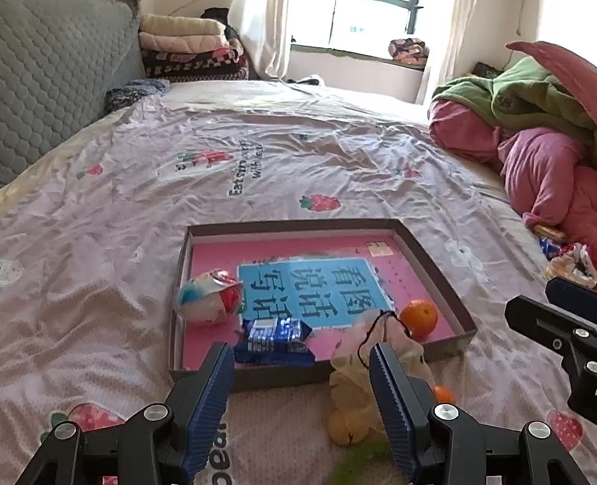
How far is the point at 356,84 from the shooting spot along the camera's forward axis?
274.3cm

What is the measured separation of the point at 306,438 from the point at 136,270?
0.909 feet

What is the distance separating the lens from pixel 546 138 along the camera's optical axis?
23.37 inches

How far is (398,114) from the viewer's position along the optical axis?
129.4 cm

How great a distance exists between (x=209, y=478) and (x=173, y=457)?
0.192 meters

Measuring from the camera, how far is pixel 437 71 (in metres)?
2.502

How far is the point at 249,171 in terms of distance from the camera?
0.618m

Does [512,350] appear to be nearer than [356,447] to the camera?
No

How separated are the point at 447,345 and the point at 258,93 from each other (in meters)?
1.354

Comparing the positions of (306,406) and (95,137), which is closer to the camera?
(306,406)

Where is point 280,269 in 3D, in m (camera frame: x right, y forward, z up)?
(-0.023, 0.402, -0.033)

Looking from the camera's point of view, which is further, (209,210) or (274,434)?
(209,210)

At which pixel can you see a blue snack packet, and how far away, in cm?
(275,341), 25.7 cm

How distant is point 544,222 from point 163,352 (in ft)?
2.484

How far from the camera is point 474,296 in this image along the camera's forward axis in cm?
38.5

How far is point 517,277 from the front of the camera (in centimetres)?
43.4

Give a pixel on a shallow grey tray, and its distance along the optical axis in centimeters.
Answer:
[431,270], 38.8 centimeters

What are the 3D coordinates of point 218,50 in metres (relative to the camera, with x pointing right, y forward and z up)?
(-0.469, 1.627, 1.138)

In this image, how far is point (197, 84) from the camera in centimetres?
149.5

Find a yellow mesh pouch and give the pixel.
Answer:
(362, 378)
